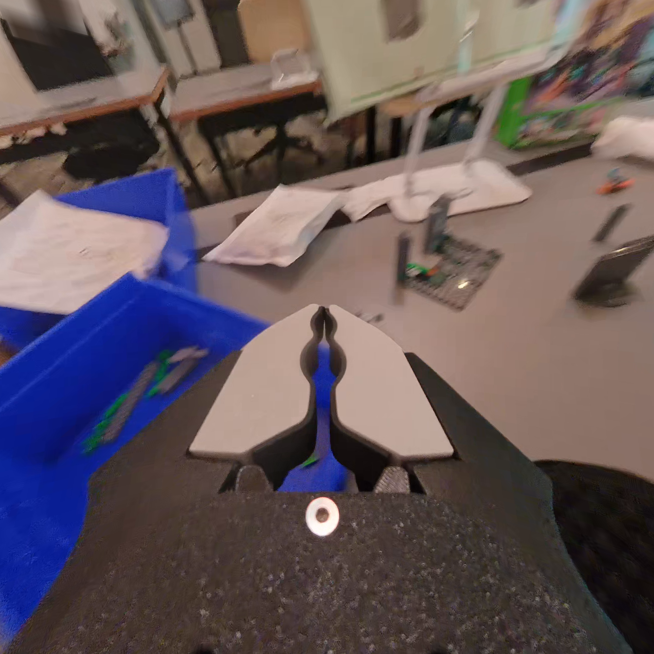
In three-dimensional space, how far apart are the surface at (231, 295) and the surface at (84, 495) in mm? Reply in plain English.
271 mm
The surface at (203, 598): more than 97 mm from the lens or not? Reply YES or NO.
NO
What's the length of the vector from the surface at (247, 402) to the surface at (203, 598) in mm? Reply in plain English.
About 40 mm.
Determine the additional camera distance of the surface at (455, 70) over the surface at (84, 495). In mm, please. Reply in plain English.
Close to 81 mm.
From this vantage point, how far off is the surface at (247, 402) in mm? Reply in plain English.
Approximately 75 mm.
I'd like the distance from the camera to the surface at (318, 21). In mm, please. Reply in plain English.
Roughly 303 mm from the viewpoint.
